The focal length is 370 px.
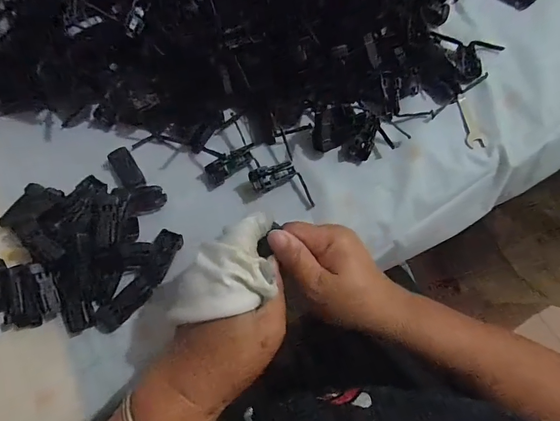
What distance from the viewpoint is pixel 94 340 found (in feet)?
1.037

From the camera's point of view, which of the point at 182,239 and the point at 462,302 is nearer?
the point at 182,239

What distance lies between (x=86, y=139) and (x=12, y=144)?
0.074 meters

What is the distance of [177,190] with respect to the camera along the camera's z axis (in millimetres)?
369

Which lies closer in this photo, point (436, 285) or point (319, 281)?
point (319, 281)

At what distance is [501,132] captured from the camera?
0.381 meters

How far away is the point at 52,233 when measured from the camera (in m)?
0.321

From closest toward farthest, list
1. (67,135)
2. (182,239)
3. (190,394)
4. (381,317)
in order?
(190,394) < (381,317) < (182,239) < (67,135)

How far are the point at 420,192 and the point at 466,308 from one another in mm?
795

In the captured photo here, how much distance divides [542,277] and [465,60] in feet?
1.489

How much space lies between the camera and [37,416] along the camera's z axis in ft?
0.964

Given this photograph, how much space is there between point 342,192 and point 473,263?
0.769m

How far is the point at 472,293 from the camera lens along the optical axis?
0.999 m

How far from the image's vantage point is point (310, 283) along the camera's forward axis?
0.267 metres

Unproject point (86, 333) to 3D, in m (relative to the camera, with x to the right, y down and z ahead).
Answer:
(-0.164, 0.104, 0.317)

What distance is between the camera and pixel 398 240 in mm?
360

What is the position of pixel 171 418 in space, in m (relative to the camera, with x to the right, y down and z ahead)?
(-0.067, 0.128, 0.231)

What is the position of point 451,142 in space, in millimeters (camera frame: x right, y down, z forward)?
(177, -70, 385)

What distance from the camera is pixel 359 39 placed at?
36.6cm

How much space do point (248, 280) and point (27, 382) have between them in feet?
0.715

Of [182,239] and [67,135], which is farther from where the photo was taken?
[67,135]

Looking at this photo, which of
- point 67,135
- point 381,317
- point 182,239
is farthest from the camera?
point 67,135

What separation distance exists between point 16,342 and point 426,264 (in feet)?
3.392
